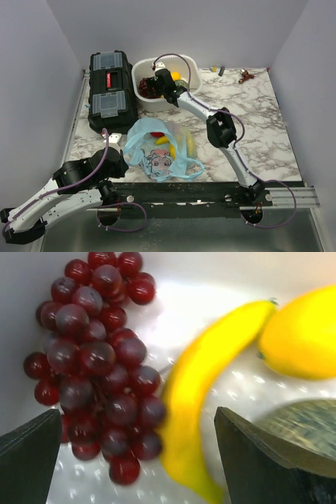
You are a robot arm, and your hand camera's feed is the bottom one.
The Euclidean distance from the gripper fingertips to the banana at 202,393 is 6.8cm.
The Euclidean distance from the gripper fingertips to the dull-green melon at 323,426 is 8.9cm.
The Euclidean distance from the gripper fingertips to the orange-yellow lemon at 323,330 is 13.3cm.
